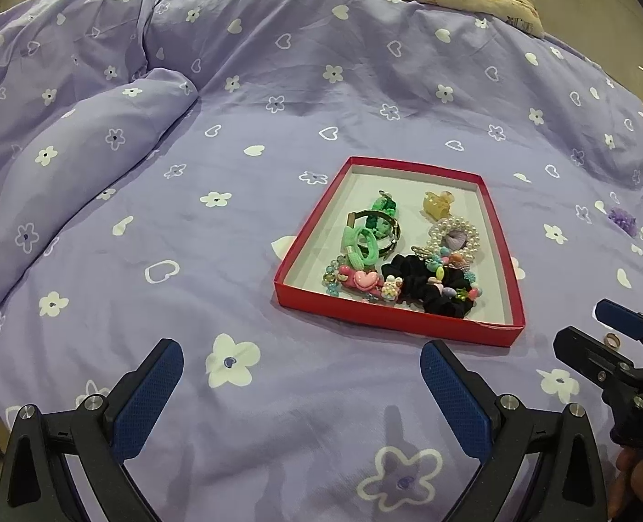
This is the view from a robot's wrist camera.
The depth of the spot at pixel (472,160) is 43.4 centimeters.
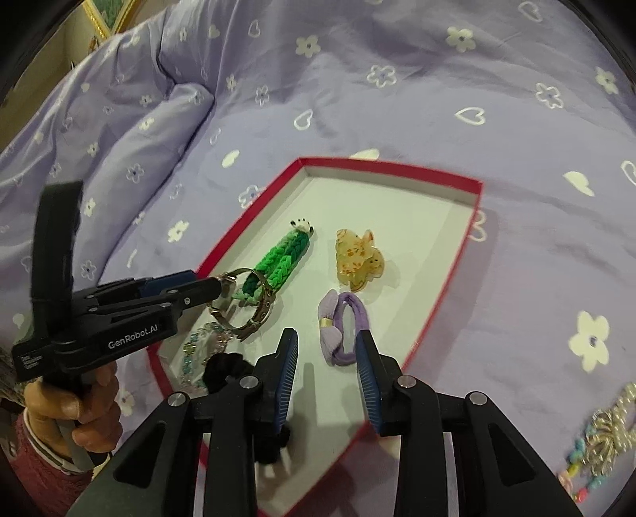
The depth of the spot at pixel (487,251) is 15.3 centimeters.
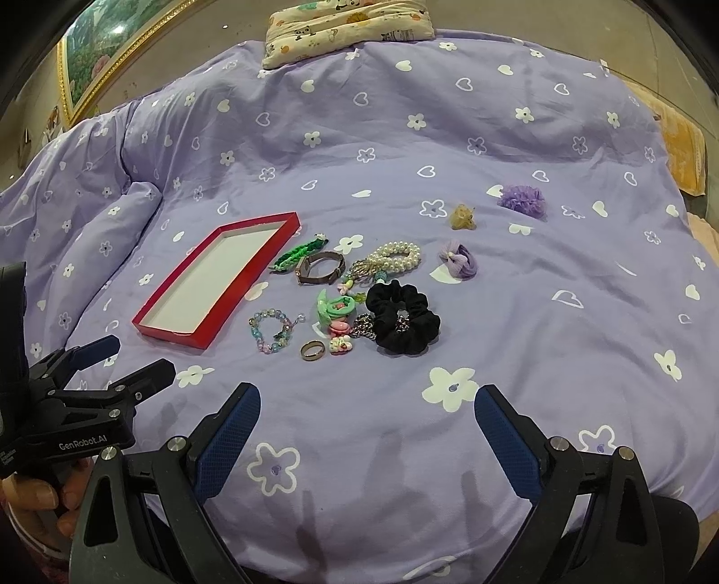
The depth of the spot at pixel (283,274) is 36.8 centimeters.
